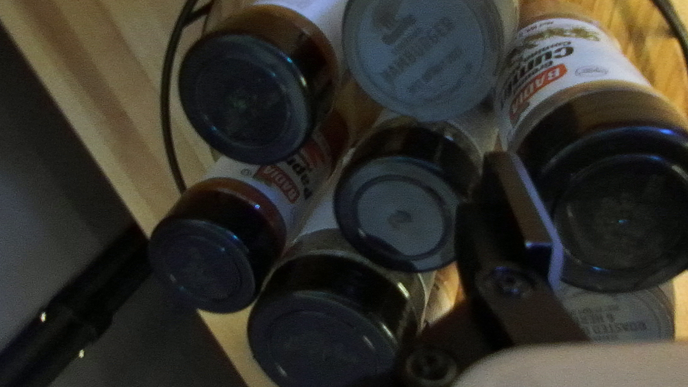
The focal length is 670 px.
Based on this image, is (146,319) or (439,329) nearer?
(439,329)

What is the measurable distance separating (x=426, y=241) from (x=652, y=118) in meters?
0.082

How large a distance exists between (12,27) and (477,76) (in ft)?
1.045

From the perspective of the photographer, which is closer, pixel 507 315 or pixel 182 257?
pixel 507 315

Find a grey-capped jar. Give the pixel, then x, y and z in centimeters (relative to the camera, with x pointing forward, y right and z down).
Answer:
(426,31), at (16.4, 2.1, -4.0)

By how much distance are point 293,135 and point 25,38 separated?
261 millimetres

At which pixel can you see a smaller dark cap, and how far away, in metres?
(403, 209), 0.203 metres

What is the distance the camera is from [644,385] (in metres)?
0.077

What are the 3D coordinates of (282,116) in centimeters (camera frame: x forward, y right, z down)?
(19.5, -1.8, -2.3)

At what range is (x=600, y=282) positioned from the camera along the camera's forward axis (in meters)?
0.159

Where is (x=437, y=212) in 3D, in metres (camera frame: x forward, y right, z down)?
(0.200, 0.028, 0.006)

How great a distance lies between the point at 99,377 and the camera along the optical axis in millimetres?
578

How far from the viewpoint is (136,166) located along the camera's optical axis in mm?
410

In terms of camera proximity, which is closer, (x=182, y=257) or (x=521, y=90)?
(x=521, y=90)

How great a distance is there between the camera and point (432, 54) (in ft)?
0.544

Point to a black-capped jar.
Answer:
(622, 190)

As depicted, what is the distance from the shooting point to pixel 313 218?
241mm

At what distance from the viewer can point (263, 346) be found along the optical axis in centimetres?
22.4

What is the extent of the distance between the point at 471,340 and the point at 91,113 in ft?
1.125

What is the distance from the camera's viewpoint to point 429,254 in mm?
208
